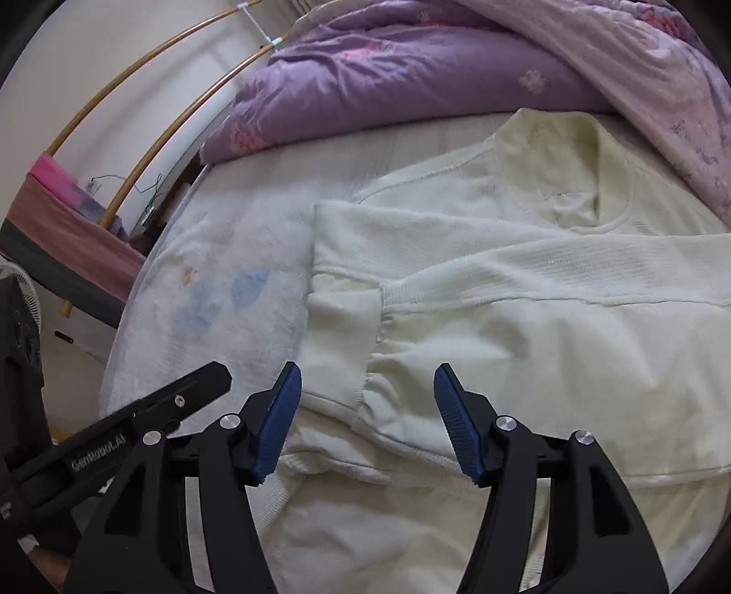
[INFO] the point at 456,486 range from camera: 14.9 cm
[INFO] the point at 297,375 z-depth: 11.3 cm
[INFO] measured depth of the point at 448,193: 26.0 cm
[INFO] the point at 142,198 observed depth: 109.9 cm
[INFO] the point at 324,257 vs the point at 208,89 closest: the point at 324,257
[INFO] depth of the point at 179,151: 126.1 cm
